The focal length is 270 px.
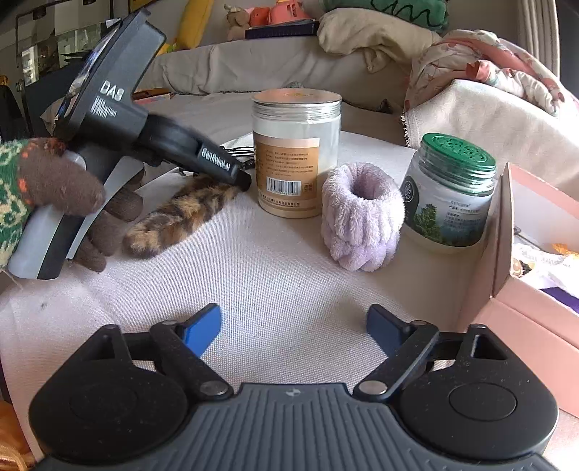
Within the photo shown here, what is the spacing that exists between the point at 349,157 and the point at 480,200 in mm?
205

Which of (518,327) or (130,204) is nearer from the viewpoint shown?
(518,327)

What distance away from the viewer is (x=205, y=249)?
207mm

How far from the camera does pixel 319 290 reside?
177 millimetres

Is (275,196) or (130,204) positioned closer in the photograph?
(130,204)

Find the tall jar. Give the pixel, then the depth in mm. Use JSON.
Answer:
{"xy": [297, 152], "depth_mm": 195}

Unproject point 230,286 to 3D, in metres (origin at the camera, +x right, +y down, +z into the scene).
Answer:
(-0.043, 0.028, 0.179)

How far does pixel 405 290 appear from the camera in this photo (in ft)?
0.574

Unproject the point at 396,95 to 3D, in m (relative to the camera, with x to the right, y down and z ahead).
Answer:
(0.360, -0.522, 0.793)

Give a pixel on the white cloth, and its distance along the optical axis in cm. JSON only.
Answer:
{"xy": [274, 275], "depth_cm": 18.7}

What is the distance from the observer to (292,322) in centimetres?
15.9

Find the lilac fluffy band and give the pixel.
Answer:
(359,217)

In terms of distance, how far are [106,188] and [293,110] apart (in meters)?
0.137

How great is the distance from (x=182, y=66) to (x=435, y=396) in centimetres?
166.3

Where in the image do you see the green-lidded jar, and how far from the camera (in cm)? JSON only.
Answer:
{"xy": [452, 191], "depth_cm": 16.6}

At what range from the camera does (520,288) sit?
0.091m

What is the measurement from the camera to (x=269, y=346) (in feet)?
0.479

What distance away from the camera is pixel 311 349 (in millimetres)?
145

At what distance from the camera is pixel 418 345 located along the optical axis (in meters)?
0.075

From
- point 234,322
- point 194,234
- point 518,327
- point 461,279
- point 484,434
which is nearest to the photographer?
point 484,434

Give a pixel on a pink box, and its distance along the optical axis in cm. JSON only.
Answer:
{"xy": [524, 290], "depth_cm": 9.0}

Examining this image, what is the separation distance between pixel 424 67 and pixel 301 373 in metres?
0.714
